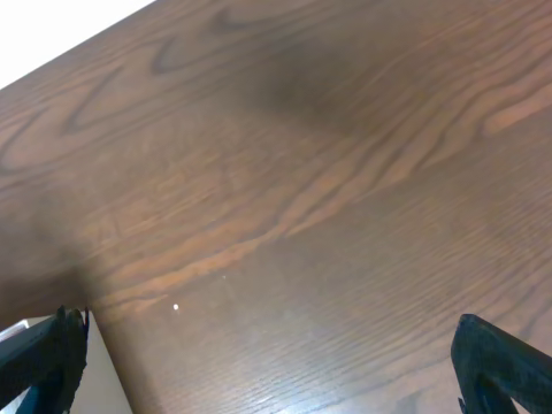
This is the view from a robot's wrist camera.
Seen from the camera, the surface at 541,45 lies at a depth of 38.1 centimetres.
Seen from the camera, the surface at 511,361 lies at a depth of 7.5 centimetres.
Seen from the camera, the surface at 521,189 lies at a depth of 35.8 centimetres.
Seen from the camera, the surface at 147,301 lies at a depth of 39.7 centimetres.
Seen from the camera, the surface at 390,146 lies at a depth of 38.6 centimetres.
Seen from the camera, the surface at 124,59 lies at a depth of 46.0 centimetres.
